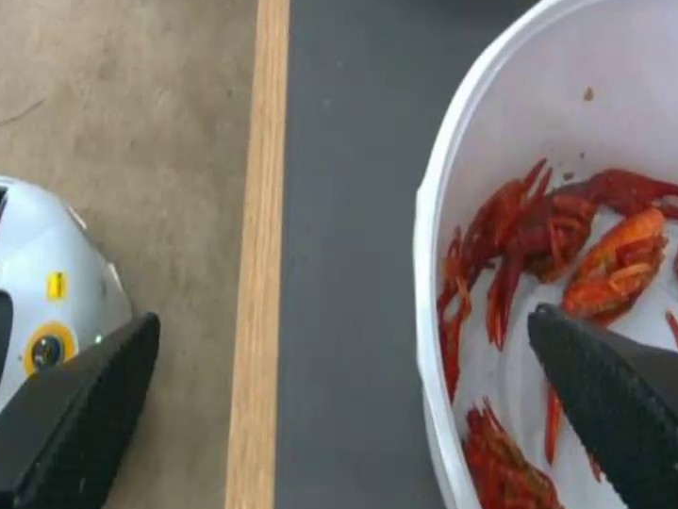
| the white bowl at pixel column 606, row 106 camera range | 23.6 cm |
| 3D distance between the white bowl at pixel column 606, row 106 and the spot at column 215, row 415 | 90.6 cm |
| depth order the spot at column 74, row 475 vs the spot at column 202, row 212 - farther | the spot at column 202, row 212 |
| distance from camera to the spot at column 405, row 174 | 26.9 cm |
| the spot at column 215, row 415 depth | 98.0 cm |
| depth to the spot at column 46, row 76 | 119.6 cm |
